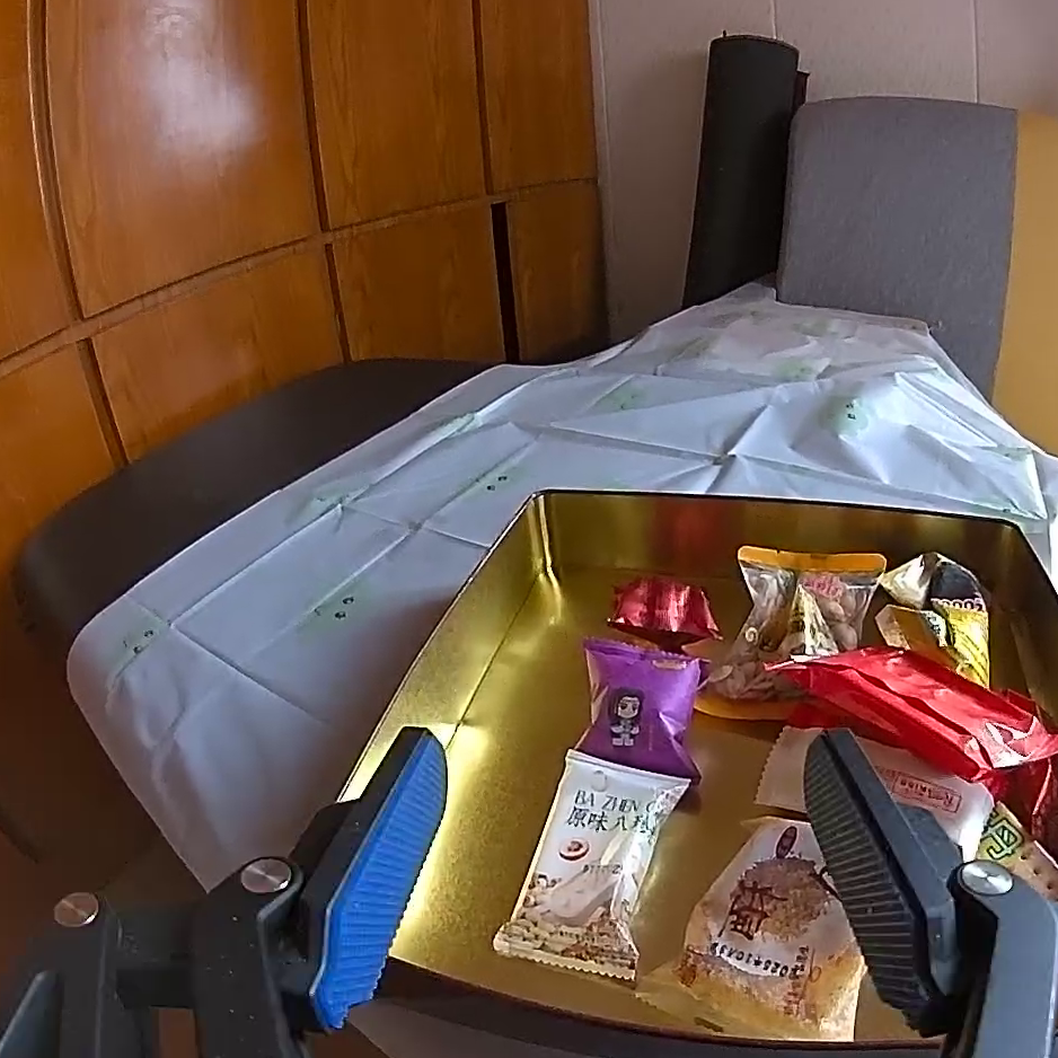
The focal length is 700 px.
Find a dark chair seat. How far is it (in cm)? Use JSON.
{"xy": [134, 520], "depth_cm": 51.7}
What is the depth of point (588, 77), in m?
1.248
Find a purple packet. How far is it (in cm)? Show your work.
Location: (642, 693)
Edges: (591, 706), (691, 712)
Size in pixels = sqrt((691 - 591)^2 + (712 - 706)^2) = 100 px
Real size: about 4.1 cm
Distance = focal length * real size / size in pixels = 700 * 4.1 / 100 = 28.7 cm
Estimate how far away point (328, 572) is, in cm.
42.7
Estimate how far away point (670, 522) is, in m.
0.383
